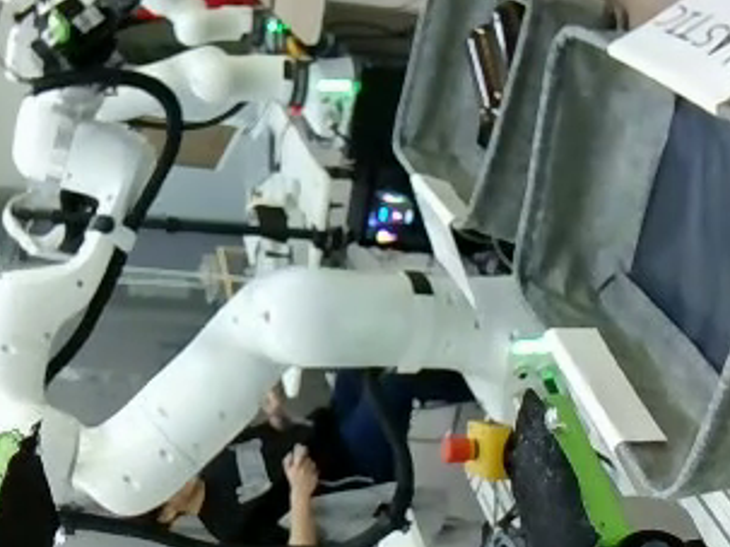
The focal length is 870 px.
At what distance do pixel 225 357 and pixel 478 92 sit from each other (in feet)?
1.293

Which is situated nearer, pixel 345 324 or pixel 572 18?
pixel 572 18

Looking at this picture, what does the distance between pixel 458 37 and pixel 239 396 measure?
46.0 cm

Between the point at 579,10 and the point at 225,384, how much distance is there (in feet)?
1.752

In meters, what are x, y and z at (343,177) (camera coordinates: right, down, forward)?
(-0.049, -0.226, 2.071)

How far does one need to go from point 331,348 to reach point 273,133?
5.108ft

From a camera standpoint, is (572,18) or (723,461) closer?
(723,461)

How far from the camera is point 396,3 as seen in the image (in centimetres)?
230.0

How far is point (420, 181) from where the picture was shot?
2.817ft

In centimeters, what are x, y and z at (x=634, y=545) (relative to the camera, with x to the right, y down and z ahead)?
(3.6, 3.5, 10.9)

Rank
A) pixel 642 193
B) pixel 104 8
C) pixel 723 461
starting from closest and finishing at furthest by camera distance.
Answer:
pixel 723 461
pixel 642 193
pixel 104 8

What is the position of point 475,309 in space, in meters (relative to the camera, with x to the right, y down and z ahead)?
(0.132, 0.043, 1.037)

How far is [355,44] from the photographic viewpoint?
202.3 centimetres

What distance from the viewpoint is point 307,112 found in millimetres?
2043

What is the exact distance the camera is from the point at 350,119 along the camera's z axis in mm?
1948

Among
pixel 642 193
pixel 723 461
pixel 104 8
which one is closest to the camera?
pixel 723 461

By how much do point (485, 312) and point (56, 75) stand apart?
0.560 m

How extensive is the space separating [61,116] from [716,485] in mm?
839

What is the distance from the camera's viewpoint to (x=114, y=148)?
1.035 meters

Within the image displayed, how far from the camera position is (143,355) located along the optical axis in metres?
4.876

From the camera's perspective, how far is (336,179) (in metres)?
2.054

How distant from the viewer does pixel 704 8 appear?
514 millimetres

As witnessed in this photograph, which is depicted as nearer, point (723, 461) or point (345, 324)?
point (723, 461)
